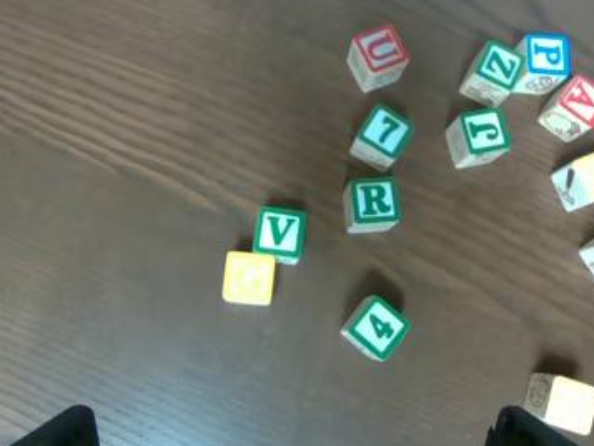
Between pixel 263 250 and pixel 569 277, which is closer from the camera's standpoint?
pixel 263 250

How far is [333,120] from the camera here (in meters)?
0.39

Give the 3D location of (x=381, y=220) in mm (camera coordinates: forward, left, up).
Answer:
(349, -54, 1)

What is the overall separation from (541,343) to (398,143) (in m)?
0.17

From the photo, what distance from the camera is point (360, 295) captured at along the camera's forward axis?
1.210 ft

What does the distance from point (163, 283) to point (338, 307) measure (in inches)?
4.67

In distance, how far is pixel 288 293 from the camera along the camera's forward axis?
1.199 ft

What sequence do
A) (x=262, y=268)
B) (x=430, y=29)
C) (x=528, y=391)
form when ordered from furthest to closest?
(x=430, y=29), (x=528, y=391), (x=262, y=268)

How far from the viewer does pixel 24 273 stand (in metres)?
0.36

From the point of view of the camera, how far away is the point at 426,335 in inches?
14.41

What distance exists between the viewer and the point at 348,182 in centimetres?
38.5

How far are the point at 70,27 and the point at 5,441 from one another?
28.9 cm

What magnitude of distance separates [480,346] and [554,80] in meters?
0.20

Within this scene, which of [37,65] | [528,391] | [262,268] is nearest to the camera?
[262,268]

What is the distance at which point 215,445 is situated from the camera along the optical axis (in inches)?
13.45

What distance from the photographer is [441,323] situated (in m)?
0.37

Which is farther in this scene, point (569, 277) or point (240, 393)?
point (569, 277)

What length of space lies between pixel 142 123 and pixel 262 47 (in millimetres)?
104

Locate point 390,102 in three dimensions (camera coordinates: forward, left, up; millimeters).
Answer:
(400, -68, 88)

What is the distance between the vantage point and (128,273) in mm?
361

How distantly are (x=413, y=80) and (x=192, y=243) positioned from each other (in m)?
0.20

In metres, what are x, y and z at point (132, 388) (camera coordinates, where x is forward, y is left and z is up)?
(0.345, 0.107, -0.108)

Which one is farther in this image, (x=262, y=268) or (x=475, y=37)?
(x=475, y=37)
